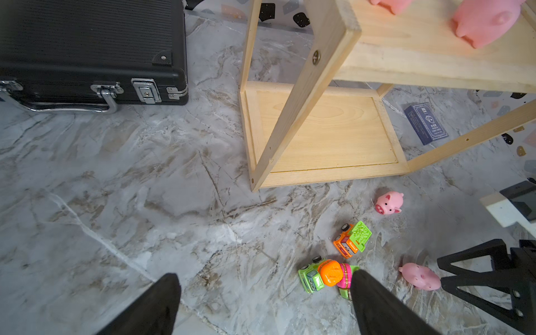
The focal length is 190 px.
Would pulling the black hard case seen at <73, 44> to the left bring it closer to the centre of the photo? No.
Is a small rightward camera yaw a good way to centre the pig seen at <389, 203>? Yes.
If you counted objects on each side of the photo's vertical midline, which side's count, right or left, would leave out the pig? Left.
Someone sharing the camera's viewpoint is told to glance toward the black hard case seen at <73, 44>. With 12 o'clock straight ahead, should they glance nearer 3 o'clock or 9 o'clock? 9 o'clock.
